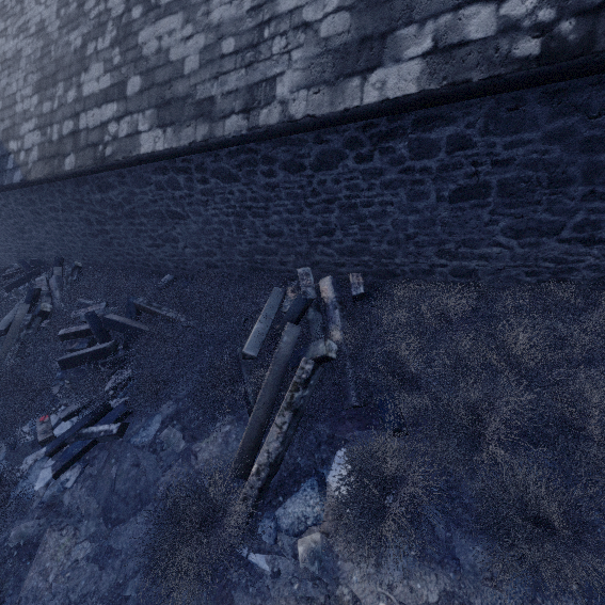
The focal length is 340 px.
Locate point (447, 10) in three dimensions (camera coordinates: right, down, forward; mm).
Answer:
(1254, -2529, 2881)

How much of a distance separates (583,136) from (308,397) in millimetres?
3704

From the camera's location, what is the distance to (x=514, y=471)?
3.04 m

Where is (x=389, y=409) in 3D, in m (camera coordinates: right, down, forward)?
(1.01, 1.22, 3.98)

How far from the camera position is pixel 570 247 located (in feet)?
12.2

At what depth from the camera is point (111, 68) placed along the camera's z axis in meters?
5.32

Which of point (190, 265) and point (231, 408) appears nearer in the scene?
point (231, 408)

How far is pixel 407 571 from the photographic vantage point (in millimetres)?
3055

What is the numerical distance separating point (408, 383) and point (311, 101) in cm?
336

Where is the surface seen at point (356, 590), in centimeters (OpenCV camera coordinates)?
(48, 252, 307)

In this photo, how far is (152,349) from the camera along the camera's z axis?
5822 millimetres

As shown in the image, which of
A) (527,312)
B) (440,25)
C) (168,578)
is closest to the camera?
(440,25)

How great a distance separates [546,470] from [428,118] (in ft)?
11.0

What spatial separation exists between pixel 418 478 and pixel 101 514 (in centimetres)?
394

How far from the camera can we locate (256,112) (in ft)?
12.8

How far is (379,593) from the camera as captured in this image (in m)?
2.99

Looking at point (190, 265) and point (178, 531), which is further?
point (190, 265)

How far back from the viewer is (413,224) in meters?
4.27

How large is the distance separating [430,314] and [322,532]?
2.85 m

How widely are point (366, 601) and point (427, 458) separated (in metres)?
1.29

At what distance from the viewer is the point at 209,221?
5.79 metres

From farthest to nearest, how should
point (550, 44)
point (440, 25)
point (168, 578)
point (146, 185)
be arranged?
point (146, 185) → point (168, 578) → point (440, 25) → point (550, 44)
